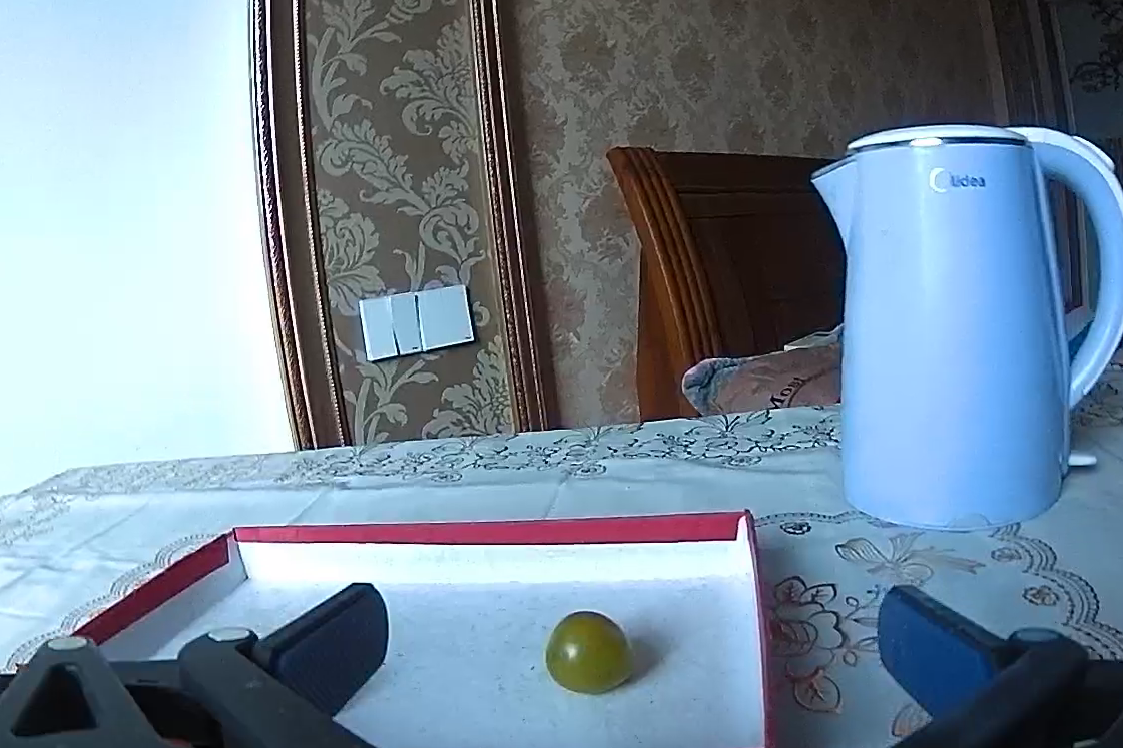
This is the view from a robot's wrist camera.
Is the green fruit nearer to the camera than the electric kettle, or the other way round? green fruit
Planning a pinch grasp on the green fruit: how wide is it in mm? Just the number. 35
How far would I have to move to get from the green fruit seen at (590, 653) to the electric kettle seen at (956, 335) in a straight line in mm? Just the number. 268
